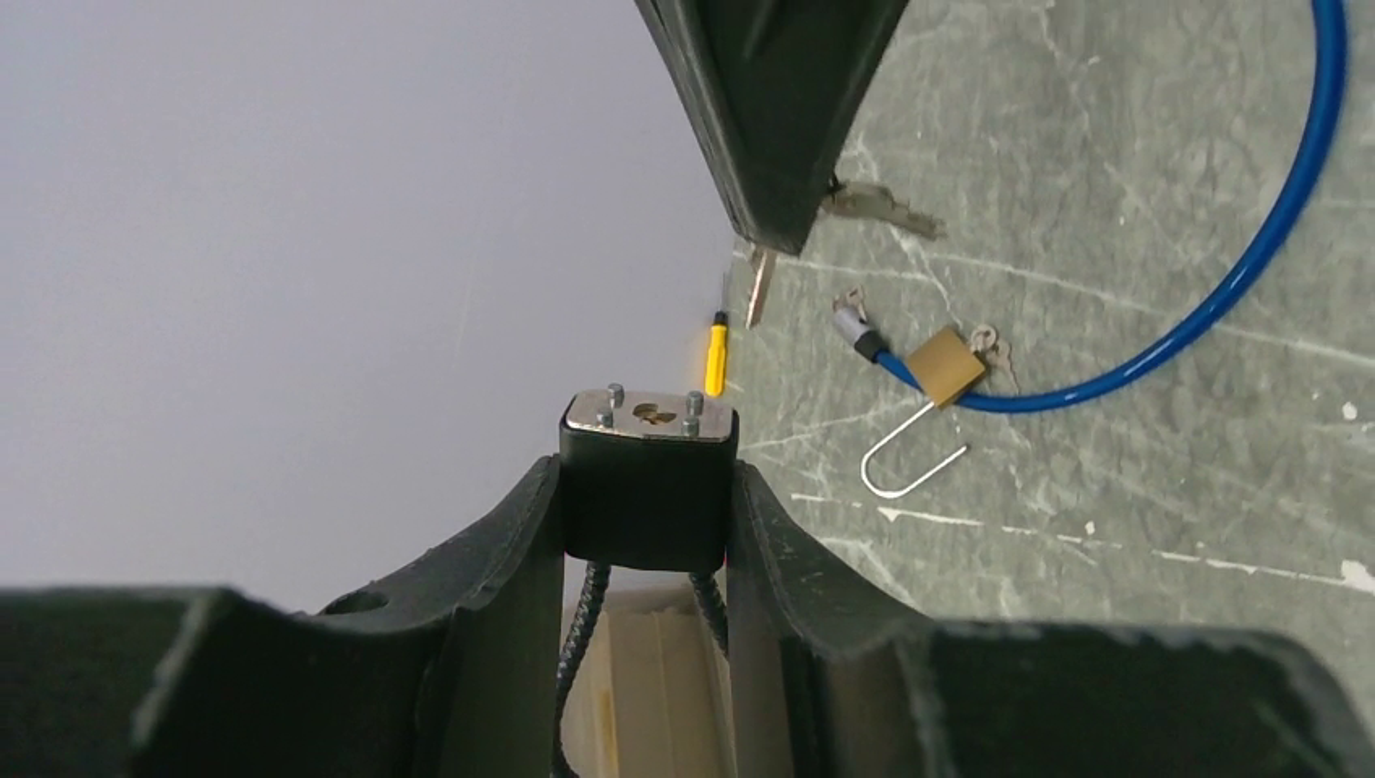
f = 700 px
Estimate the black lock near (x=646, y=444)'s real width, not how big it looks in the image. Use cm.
3.2 centimetres.
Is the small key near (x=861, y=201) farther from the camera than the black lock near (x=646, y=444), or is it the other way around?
The small key.
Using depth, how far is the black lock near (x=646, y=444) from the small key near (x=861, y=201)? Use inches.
2.8 inches.
